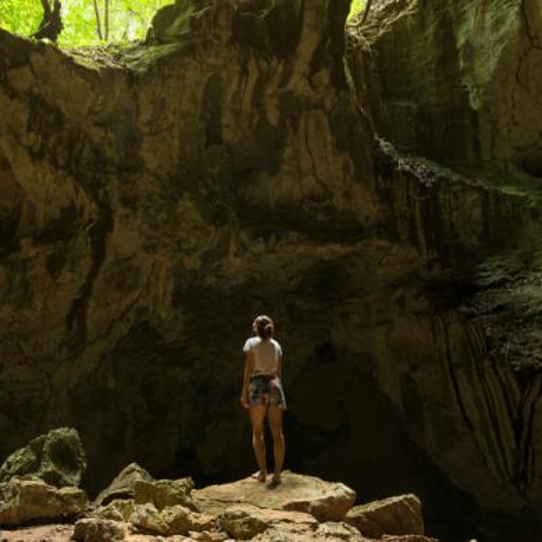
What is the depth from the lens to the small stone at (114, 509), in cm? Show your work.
Edges: (94, 509), (133, 512)
True size across the line of sight ≈ 28.6 cm
Size in the image = √((133 − 94)² + (512 − 509)²) = 39 px
Focal length ≈ 740 px
Distance = focal length × true size / size in the image = 740 × 28.6 / 39 = 542.7 cm
